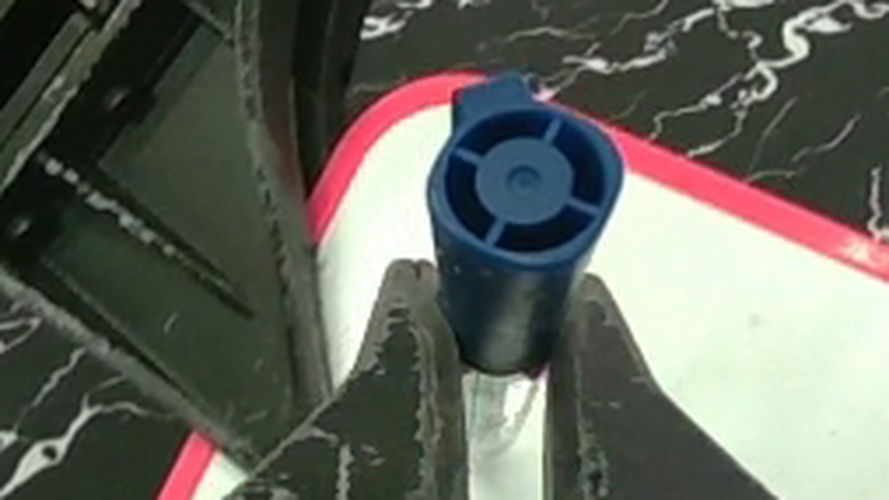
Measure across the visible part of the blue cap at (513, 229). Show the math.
True size ≈ 1.2 cm
Opposite edges: (429, 194), (587, 261)
Size in the image = √((587 - 429)² + (261 - 194)²) = 172 px
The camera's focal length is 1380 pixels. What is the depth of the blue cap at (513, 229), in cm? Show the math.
Distance from the camera = focal length × true size / size in the image = 1380 × 1.2 / 172 = 9.6 cm
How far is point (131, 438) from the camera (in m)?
0.442
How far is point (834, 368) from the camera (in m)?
0.233
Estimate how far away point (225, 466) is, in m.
0.250
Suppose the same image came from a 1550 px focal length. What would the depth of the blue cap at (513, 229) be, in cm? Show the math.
Distance from the camera = focal length × true size / size in the image = 1550 × 1.2 / 172 = 10.8 cm
